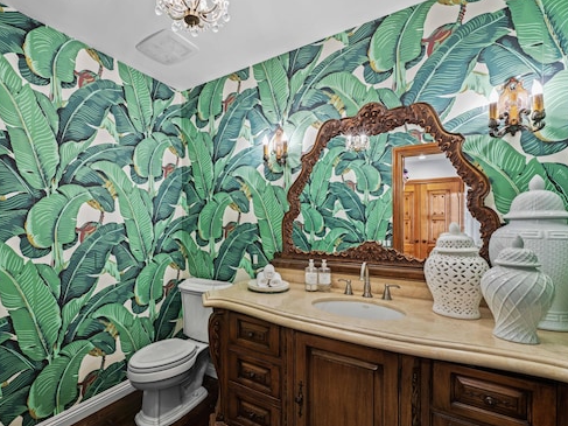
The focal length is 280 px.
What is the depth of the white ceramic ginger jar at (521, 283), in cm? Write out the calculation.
Edge pixels: (518, 235), (518, 343)
Physical span ≈ 37.3 cm
Span in the image = 343 - 235 = 108 px
Distance = focal length * physical span / span in the image = 280 * 37.3 / 108 = 96.7 cm
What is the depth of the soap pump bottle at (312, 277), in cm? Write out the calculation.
Edge pixels: (311, 258), (311, 291)
Physical span ≈ 20.3 cm
Span in the image = 291 - 258 = 33 px
Distance = focal length * physical span / span in the image = 280 * 20.3 / 33 = 172.2 cm
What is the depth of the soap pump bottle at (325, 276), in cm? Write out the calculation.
Edge pixels: (325, 259), (324, 291)
Physical span ≈ 19.8 cm
Span in the image = sqrt((325 - 324)^2 + (291 - 259)^2) = 32 px
Distance = focal length * physical span / span in the image = 280 * 19.8 / 32 = 173.2 cm
